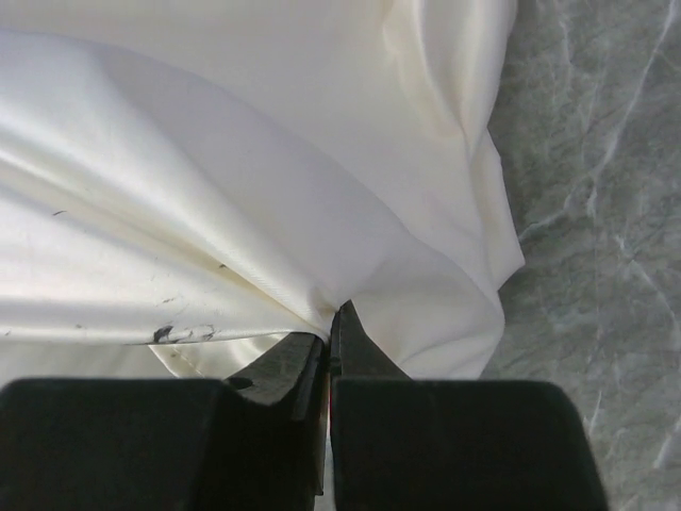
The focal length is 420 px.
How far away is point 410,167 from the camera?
275mm

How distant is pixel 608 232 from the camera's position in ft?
0.959

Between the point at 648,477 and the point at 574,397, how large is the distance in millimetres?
66

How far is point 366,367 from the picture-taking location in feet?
0.273

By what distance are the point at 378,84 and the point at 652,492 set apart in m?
0.334

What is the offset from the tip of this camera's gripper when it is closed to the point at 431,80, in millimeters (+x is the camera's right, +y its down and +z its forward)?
(59, -132, 124)

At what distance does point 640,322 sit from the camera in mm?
285

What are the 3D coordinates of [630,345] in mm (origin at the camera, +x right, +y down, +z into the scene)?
(195, 64, 286)

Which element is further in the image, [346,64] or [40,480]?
[346,64]

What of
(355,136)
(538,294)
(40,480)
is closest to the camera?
(40,480)

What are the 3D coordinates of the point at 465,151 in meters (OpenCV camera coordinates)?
(0.077, -0.067, 0.276)

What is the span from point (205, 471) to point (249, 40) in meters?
0.306

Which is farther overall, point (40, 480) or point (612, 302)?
point (612, 302)

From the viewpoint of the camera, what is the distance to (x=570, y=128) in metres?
0.302

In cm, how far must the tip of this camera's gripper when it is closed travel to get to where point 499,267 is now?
18.1

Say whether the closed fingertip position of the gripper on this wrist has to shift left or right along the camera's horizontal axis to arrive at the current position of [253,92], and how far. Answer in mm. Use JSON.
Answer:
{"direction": "left", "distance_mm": 58}

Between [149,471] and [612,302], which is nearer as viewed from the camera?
[149,471]

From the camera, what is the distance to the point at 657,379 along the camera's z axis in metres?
0.280

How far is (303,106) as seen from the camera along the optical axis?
10.99 inches

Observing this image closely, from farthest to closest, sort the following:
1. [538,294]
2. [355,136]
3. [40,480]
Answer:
[538,294] → [355,136] → [40,480]

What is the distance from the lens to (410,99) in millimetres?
282

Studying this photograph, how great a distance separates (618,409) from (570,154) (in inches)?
7.20

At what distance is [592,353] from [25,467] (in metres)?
0.334

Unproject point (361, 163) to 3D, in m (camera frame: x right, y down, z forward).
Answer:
(0.008, -0.058, 0.271)

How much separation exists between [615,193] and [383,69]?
7.25 inches

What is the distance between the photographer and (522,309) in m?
0.312

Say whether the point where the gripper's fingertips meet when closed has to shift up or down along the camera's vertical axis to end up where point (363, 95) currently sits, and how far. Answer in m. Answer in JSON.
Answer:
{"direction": "up", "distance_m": 0.126}
